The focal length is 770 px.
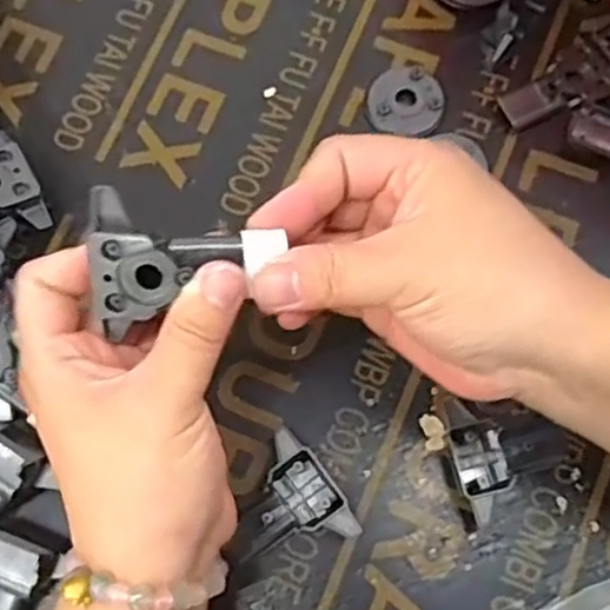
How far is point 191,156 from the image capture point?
0.416m

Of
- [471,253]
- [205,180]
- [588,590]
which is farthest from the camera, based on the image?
[205,180]

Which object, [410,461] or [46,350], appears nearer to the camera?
[46,350]

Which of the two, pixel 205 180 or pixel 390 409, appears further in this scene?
pixel 205 180

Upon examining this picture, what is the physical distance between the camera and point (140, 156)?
417mm

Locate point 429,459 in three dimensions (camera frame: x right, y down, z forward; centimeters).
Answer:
(6.0, 7.5, 36.6)

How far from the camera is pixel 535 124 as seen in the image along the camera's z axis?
0.416 metres

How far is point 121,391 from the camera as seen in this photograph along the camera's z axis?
26.9 cm

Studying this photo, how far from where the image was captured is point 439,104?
41.7 centimetres

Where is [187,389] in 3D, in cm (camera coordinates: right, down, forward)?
(-4.2, 3.0, 26.8)

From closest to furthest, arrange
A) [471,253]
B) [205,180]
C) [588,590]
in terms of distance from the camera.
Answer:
[471,253], [588,590], [205,180]

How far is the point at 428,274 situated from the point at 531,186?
16.5 cm

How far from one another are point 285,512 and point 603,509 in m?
0.150

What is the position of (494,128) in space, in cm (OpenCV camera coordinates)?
(9.8, -9.0, 41.8)

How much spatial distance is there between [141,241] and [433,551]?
0.200 m

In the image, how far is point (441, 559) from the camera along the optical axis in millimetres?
351

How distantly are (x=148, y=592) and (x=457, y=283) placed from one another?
0.497ft

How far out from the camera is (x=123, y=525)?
0.855 ft

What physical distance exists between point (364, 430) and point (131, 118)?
210mm

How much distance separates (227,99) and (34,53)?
112 millimetres

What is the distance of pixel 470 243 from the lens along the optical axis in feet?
0.870

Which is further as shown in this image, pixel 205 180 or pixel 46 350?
pixel 205 180

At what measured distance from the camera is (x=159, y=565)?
10.20 inches
